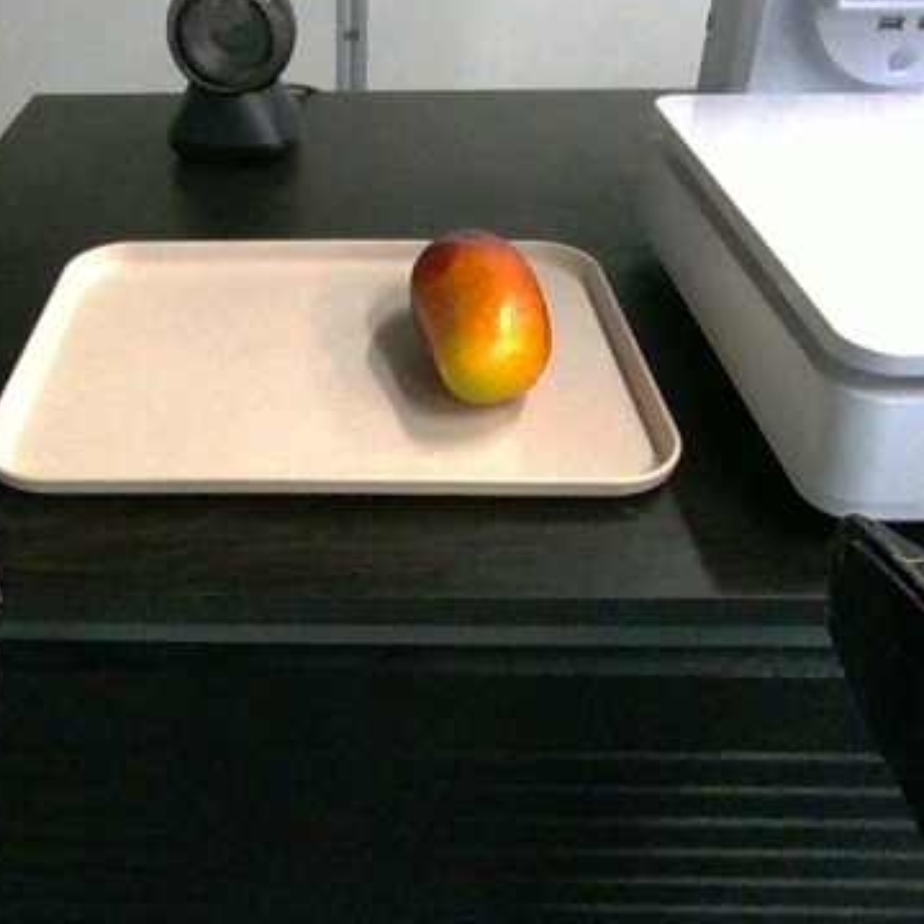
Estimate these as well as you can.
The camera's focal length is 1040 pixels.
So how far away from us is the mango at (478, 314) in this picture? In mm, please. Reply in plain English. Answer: In this image, the depth of the mango at (478, 314) is roughly 462 mm.
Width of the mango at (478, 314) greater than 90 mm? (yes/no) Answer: No.
